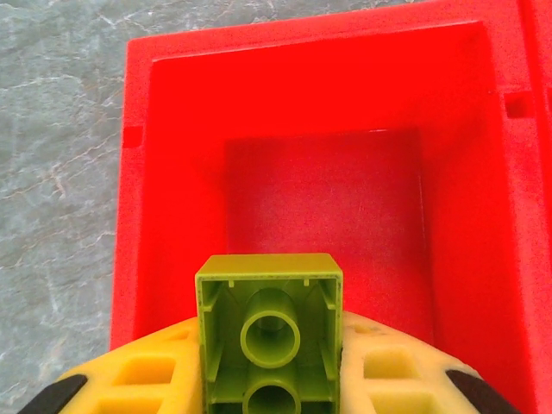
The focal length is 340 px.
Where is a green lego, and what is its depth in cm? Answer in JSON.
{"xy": [269, 308], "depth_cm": 7.3}
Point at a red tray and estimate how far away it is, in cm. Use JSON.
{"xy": [376, 138], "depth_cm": 16.8}
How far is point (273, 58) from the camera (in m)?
0.11
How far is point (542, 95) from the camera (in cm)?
8.7
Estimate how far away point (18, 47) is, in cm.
22.2
